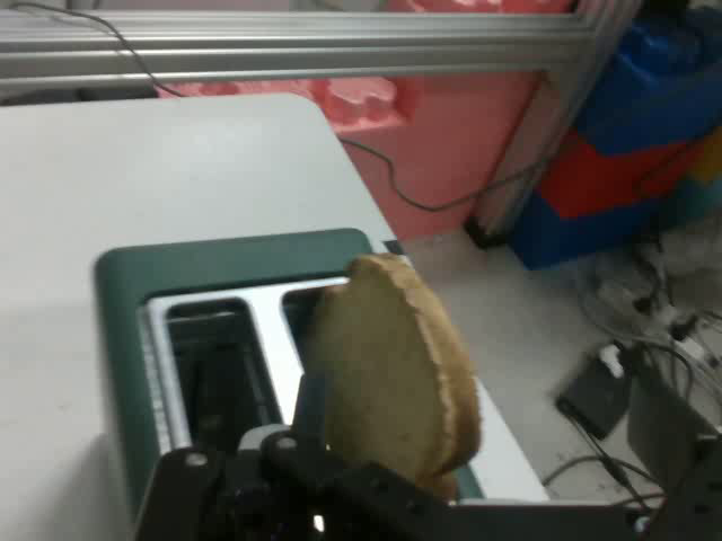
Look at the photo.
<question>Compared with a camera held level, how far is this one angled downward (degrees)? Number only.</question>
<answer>47</answer>
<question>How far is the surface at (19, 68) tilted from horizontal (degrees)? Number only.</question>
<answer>87</answer>
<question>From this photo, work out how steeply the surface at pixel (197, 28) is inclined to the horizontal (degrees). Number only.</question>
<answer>2</answer>
